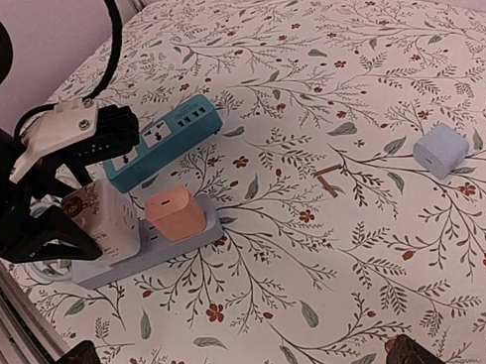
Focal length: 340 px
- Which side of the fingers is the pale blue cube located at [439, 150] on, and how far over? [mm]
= 188 right
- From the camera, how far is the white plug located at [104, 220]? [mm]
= 260
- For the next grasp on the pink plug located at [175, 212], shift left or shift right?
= left
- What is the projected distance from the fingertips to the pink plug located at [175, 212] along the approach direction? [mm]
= 184
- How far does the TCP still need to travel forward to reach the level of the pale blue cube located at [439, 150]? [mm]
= 205
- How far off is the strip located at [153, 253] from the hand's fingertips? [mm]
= 240
